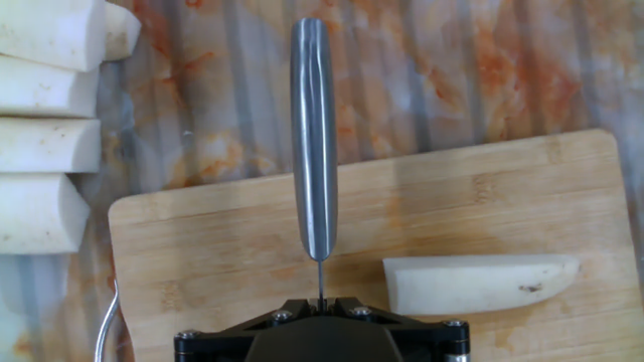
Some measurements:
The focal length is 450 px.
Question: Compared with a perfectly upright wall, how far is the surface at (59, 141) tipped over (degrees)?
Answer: 64

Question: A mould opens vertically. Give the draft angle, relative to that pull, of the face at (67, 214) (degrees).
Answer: 2

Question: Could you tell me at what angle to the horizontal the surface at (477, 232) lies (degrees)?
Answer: 0

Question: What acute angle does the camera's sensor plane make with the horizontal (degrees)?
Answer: 2

